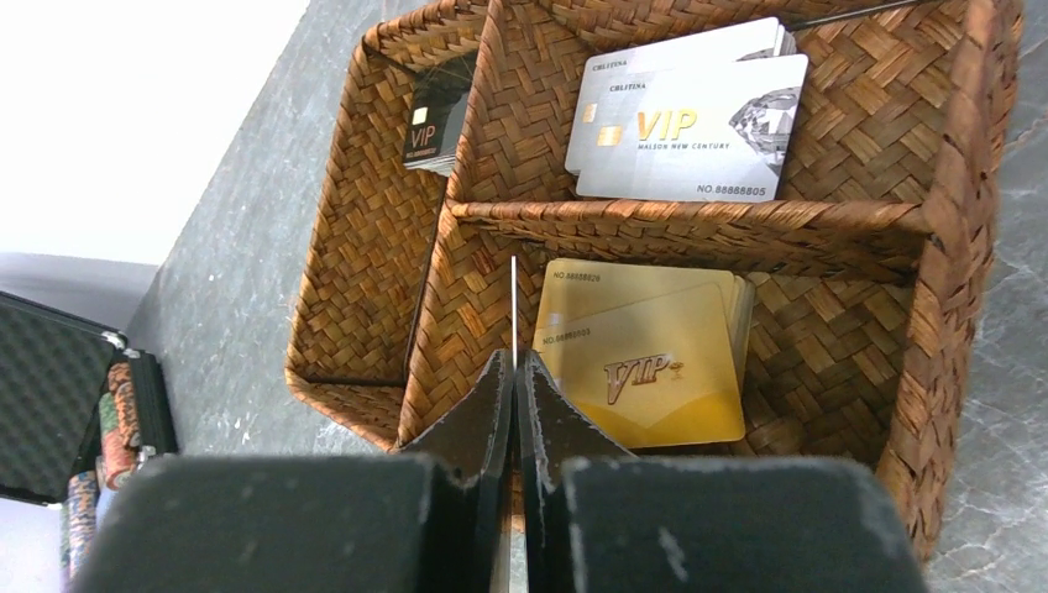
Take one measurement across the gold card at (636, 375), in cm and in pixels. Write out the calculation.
Physical size ~ 5.3 cm
Edge pixels: (624, 306), (650, 446)
Size in pixels = sqrt((650 - 624)**2 + (446 - 306)**2) = 142 px
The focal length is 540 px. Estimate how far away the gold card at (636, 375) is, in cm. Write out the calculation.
Distance = focal length * physical size / size in pixels = 540 * 5.3 / 142 = 20.2 cm
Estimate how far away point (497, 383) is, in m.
0.11
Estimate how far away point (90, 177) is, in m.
0.62
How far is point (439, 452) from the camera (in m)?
0.08
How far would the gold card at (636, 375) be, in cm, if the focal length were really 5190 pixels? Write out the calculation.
Distance = focal length * physical size / size in pixels = 5190 * 5.3 / 142 = 193.7 cm
